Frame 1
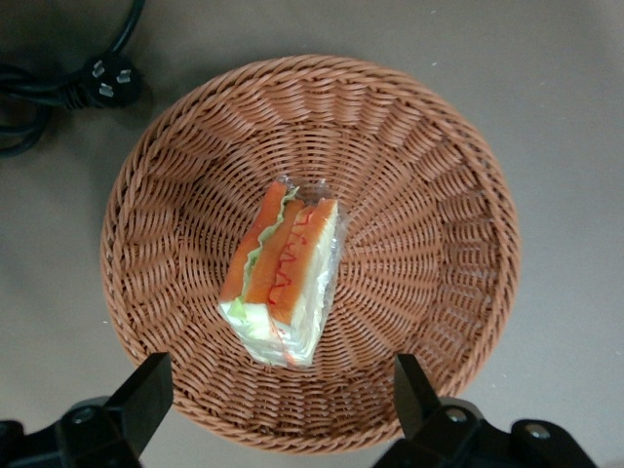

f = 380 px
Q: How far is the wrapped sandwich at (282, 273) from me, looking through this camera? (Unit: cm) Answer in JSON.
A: {"estimate_cm": 20.7}
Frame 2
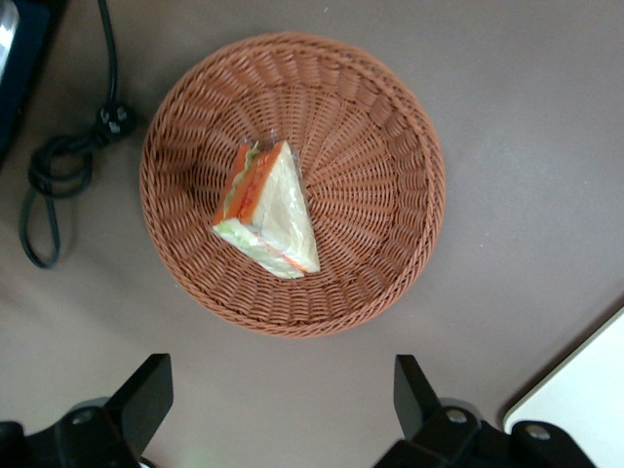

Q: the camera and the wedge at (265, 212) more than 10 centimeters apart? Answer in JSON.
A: {"estimate": true}
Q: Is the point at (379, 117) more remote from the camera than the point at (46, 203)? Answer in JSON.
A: {"estimate": false}
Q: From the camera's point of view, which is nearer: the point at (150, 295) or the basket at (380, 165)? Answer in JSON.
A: {"estimate": "basket at (380, 165)"}
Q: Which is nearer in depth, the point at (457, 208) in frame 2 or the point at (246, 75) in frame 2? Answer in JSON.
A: {"estimate": "point at (246, 75) in frame 2"}
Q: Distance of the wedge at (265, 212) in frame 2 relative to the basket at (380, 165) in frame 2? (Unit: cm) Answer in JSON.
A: {"estimate_cm": 14.3}
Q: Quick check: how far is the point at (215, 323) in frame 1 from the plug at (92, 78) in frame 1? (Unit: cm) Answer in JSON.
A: {"estimate_cm": 20.0}
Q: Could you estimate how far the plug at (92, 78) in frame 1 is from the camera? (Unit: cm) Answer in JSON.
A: {"estimate_cm": 25.3}
